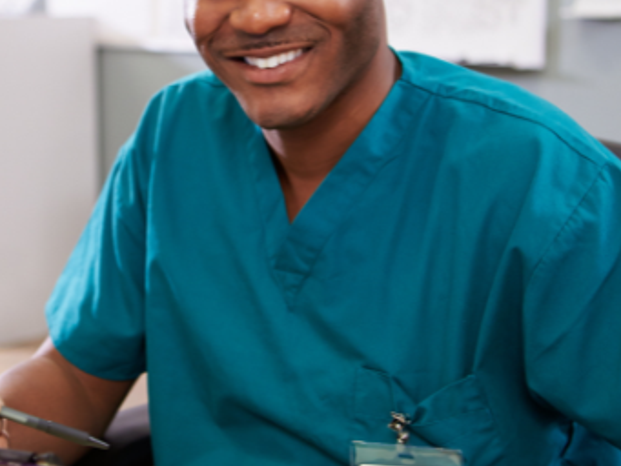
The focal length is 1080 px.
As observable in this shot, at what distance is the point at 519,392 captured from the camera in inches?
34.8

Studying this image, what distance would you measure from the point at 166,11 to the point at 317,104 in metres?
2.30

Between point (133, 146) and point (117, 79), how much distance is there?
2.31 metres

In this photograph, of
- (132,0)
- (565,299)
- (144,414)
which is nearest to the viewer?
(565,299)

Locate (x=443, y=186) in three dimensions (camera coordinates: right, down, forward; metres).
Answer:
(0.11, -0.04, 0.90)

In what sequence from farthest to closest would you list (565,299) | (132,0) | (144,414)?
(132,0) → (144,414) → (565,299)

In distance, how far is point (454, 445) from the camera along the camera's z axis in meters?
0.87

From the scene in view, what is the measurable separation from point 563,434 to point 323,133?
0.33 metres

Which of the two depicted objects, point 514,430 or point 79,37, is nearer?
point 514,430

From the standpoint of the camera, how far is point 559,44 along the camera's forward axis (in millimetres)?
2521

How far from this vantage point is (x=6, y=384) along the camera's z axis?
96 cm

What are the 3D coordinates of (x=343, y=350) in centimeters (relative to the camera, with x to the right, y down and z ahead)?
(3, 10, 90)

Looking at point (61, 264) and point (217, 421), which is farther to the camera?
point (61, 264)

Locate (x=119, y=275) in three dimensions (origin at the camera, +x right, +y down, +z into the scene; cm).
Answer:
(-18, 4, 102)

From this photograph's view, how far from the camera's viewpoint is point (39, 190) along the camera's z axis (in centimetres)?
320

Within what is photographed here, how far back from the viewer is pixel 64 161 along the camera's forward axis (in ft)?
10.7

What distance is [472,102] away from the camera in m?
0.94

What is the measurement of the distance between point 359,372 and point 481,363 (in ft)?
0.32

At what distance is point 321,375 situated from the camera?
2.92 feet

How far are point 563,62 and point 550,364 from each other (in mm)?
1812

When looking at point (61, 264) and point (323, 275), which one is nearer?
point (323, 275)

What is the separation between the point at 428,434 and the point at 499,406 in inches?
2.4

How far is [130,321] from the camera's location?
39.7 inches
